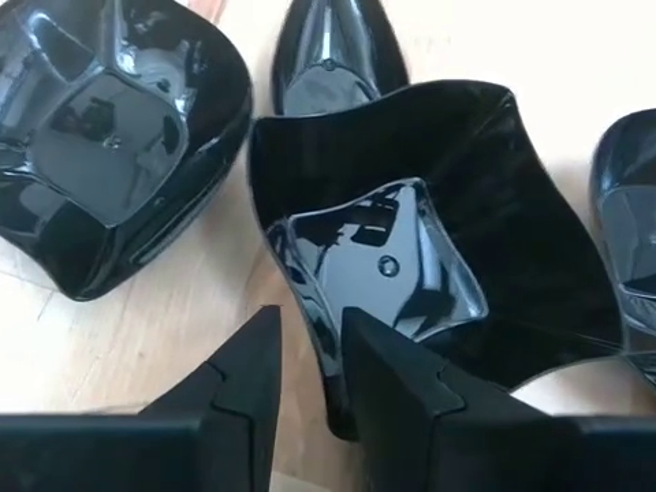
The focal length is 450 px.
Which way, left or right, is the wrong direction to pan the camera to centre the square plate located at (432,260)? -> left
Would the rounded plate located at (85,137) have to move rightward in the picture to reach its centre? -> yes
